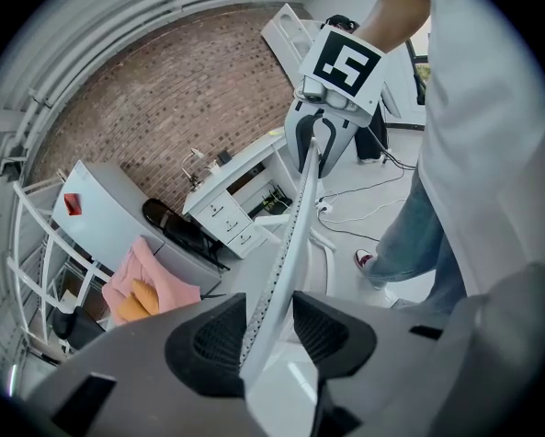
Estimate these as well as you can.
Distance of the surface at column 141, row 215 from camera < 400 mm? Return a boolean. False
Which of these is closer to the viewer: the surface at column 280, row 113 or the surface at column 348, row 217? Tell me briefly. Should be the surface at column 348, row 217.
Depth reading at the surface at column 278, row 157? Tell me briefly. Approximately 1101 mm.
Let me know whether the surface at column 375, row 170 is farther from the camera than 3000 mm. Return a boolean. False
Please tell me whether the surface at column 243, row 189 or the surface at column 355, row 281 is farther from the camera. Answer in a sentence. The surface at column 243, row 189 is further.
